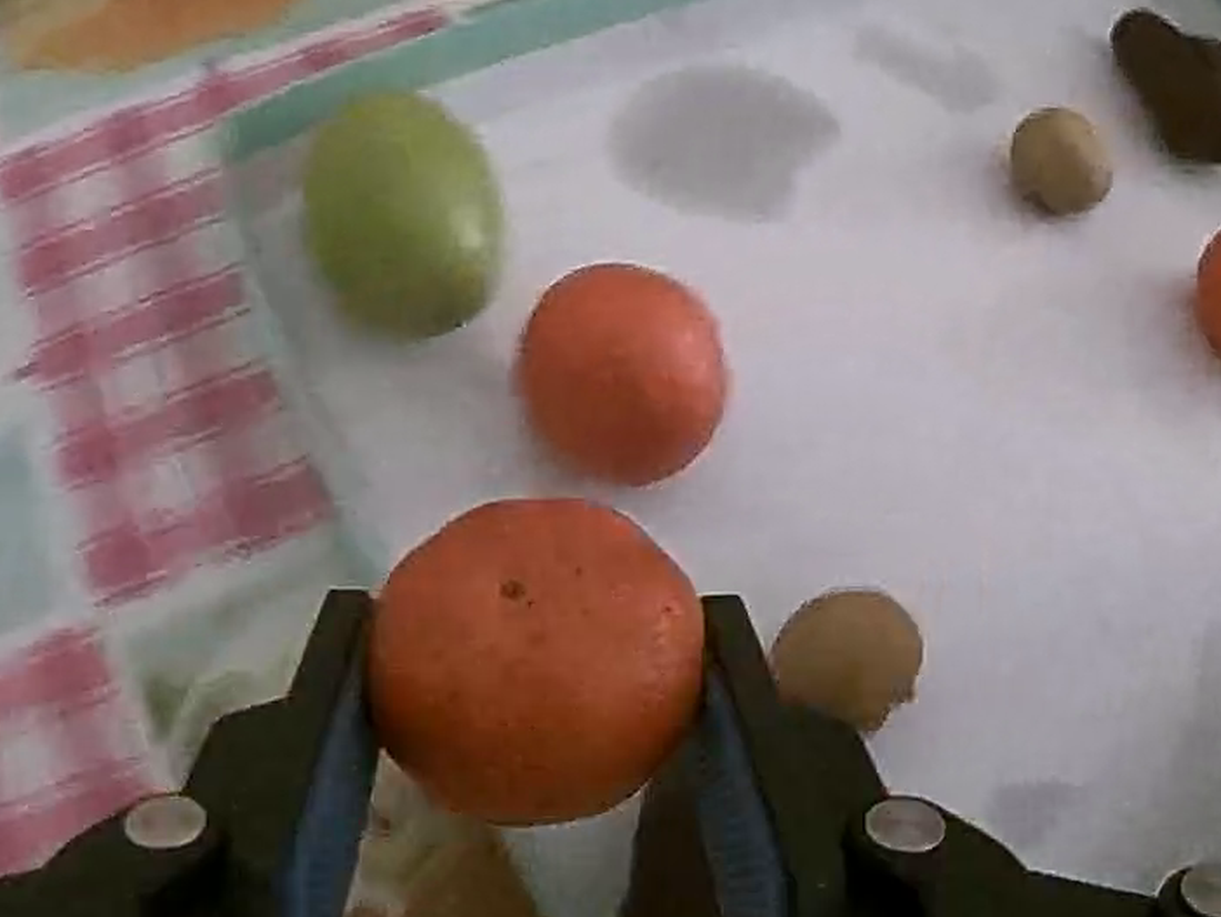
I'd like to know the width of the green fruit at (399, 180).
About 0.04 m
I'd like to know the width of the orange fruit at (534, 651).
About 0.03 m
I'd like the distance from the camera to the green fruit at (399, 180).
About 0.20 m
